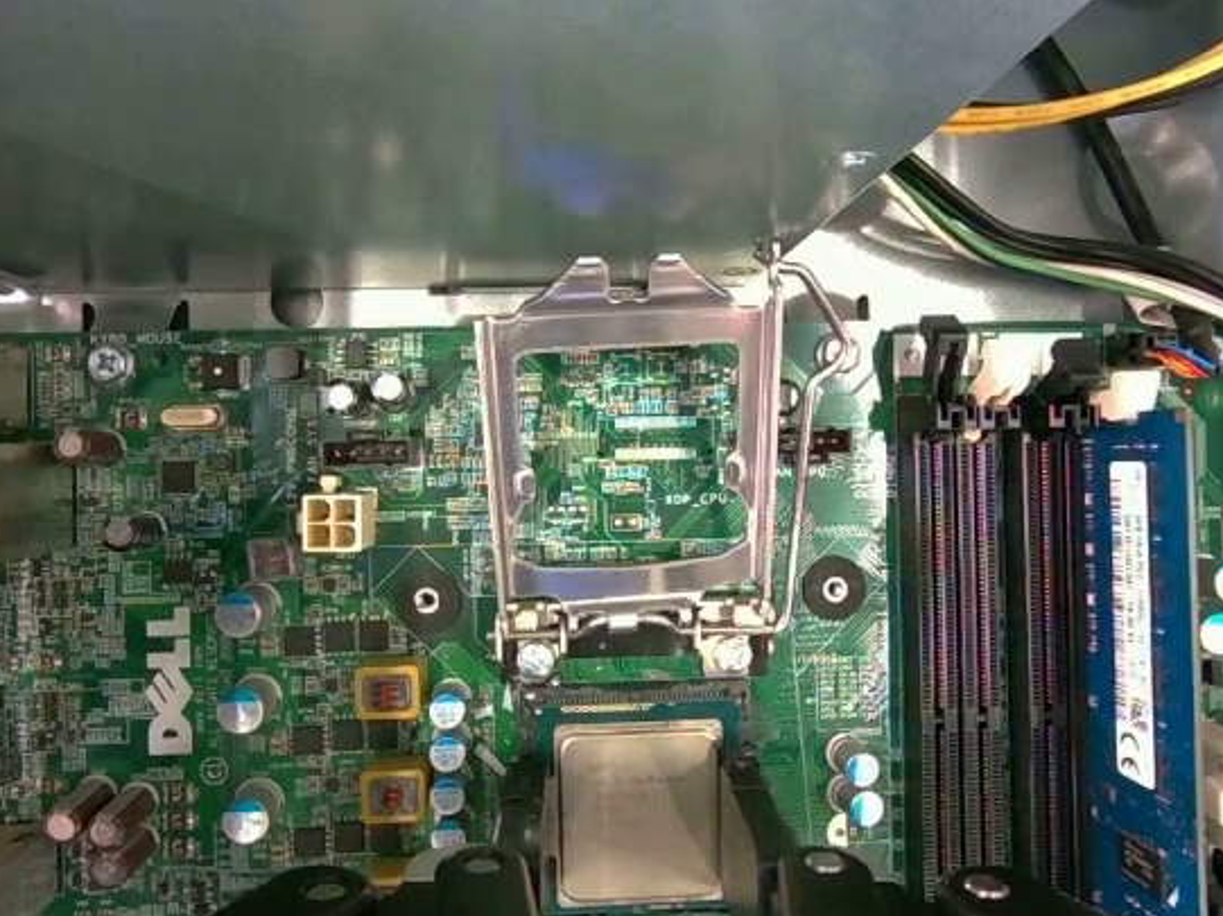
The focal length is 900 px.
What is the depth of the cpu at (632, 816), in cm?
16.5
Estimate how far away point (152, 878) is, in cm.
15.9
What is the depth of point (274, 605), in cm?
16.0
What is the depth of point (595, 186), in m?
0.108
